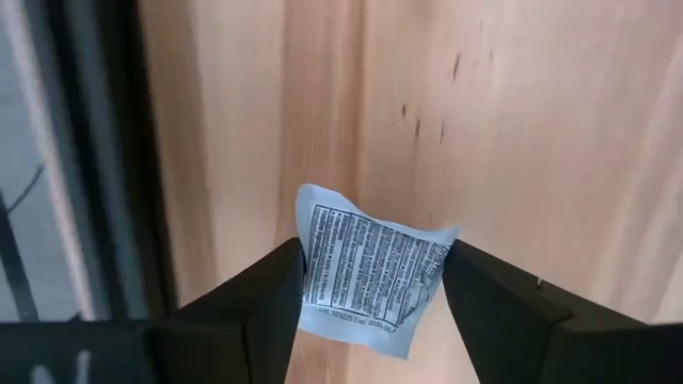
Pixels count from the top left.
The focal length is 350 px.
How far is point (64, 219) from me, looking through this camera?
roughly 12.0 cm
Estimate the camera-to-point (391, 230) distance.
roughly 9.7 cm
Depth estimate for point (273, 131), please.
roughly 11.0 cm
